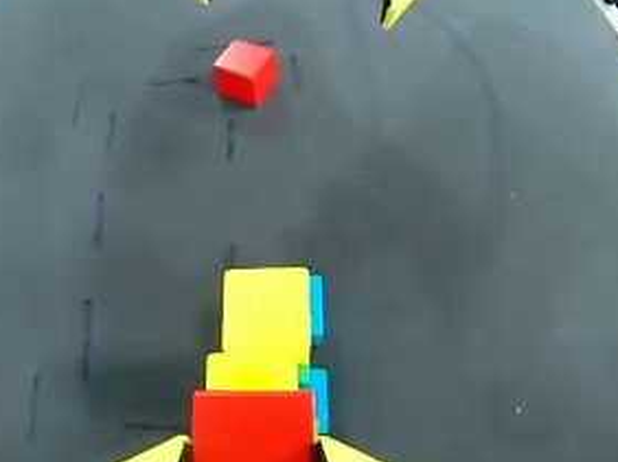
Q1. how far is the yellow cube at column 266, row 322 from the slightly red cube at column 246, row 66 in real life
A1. roughly 18.9 centimeters

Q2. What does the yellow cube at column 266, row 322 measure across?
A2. It's about 2.9 centimeters across.

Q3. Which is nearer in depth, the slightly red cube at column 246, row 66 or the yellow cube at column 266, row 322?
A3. The yellow cube is closest.

